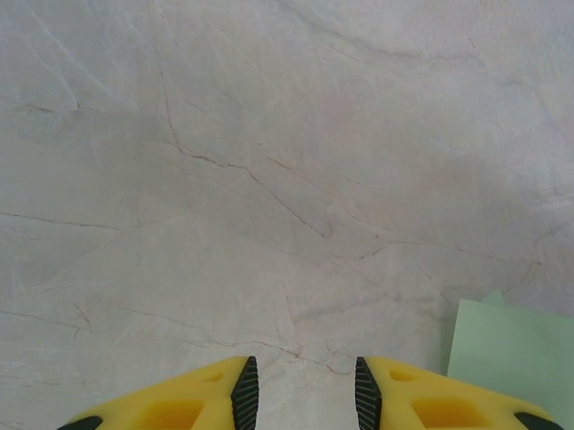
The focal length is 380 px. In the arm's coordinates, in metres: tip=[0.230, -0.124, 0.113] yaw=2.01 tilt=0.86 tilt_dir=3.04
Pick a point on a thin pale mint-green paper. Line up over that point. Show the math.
Thin pale mint-green paper: pixel (505, 339)
Where the gripper would land: (197, 355)
Offset right in the image ~ 0.209 m
Offset up in the image ~ 0.002 m
Image right, in the arm's axes = (cos(yaw), sin(yaw)) = (cos(2.01), sin(2.01)) = (-0.425, 0.905)
Image up, in the arm's axes = (-sin(yaw), cos(yaw)) = (-0.905, -0.425)
Move = offset right * image right + offset up * image up = 0.209 * (-0.425, 0.905) + 0.002 * (-0.905, -0.425) = (-0.091, 0.188) m
New position = tip + move = (0.230, -0.124) + (-0.091, 0.188) = (0.139, 0.064) m
Length of the move = sqrt((-0.091)**2 + 0.188**2) = 0.209 m
Lined up to begin with (within 0.02 m)? 0.209 >= 0.02, so no
